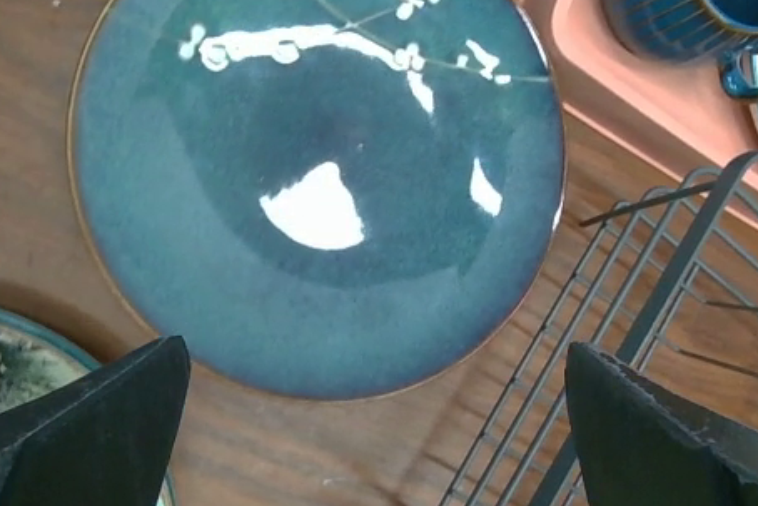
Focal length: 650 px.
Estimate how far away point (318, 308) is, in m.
0.289
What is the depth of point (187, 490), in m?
0.291
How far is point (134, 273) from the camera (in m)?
0.257
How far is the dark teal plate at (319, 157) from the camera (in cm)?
27.3
